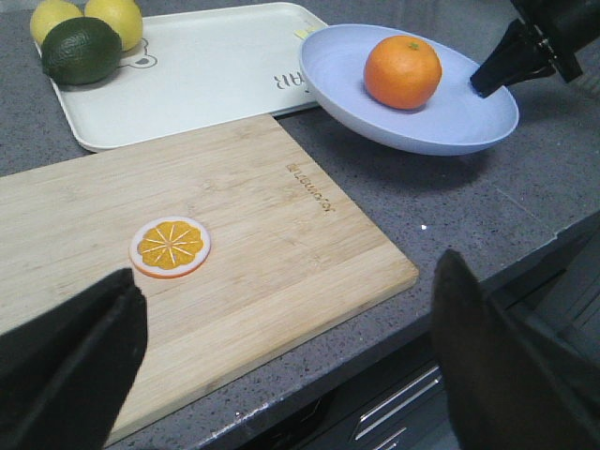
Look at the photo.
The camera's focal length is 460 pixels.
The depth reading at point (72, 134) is 445 mm.
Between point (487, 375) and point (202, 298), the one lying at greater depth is point (202, 298).
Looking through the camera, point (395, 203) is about 420 mm away.
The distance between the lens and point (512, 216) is 421 mm.
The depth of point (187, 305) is 308 mm.
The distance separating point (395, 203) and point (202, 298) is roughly 197 mm.
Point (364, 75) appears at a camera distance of 478 mm.
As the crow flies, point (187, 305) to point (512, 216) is 297 mm.
